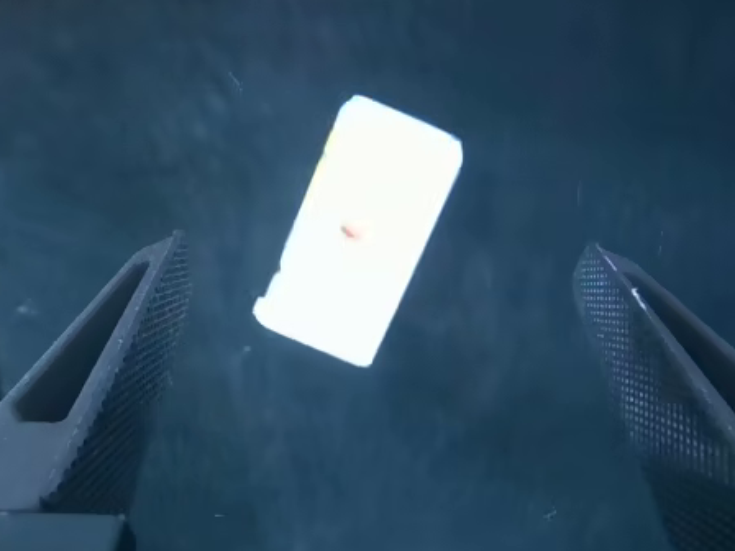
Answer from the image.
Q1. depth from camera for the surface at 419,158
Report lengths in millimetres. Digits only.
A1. 166

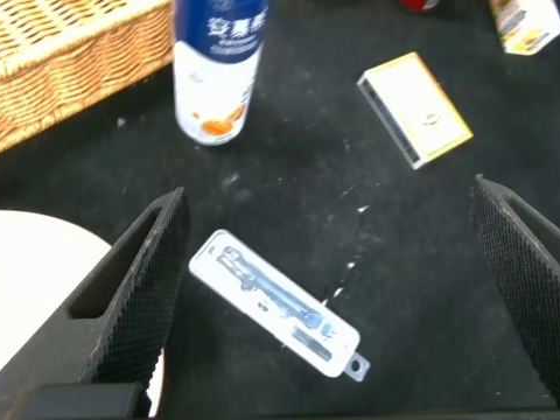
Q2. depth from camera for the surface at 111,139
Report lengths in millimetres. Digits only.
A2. 276

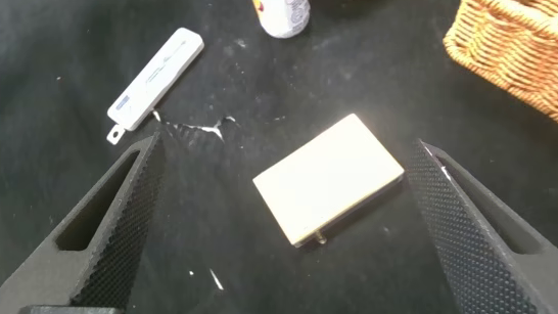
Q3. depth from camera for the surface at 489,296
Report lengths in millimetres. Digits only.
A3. 81

